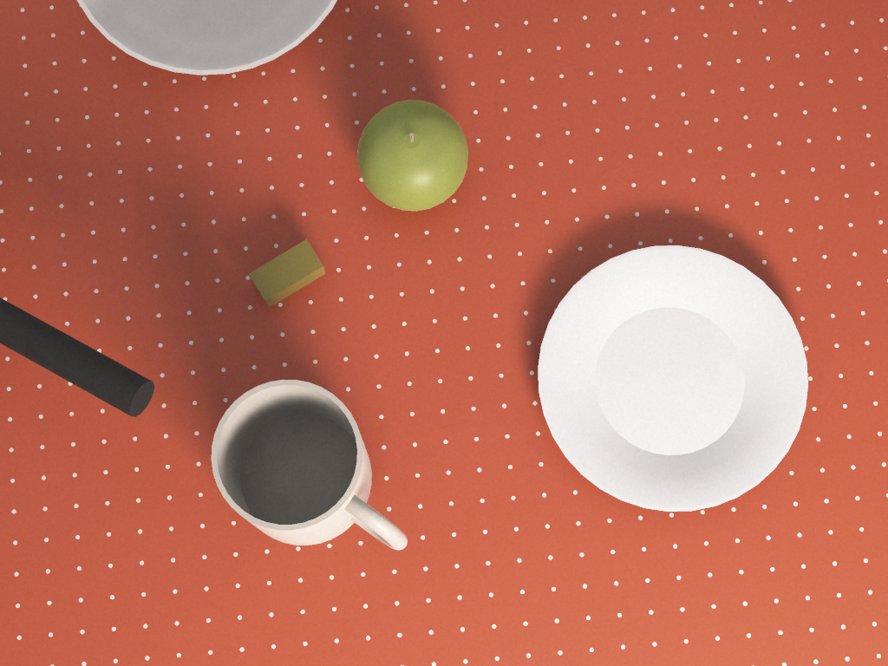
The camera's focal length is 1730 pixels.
Prompt: So how far away from us is the plate at [673, 378] in this picture, in inches? Format: JSON
Response: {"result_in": 41.3}

Prompt: So how far away from us is the mug at [297, 466] in this picture, in inches? Format: JSON
Response: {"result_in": 40.9}

Prompt: So how far away from us is the block at [287, 273] in this picture, in inches? Format: JSON
Response: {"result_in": 41.1}

Prompt: So how far away from us is the spot at [710, 179] in this picture, in inches? Format: JSON
Response: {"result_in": 42.4}

Prompt: So how far away from us is the spot at [621, 381] in this picture, in inches? Format: JSON
Response: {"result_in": 41.2}

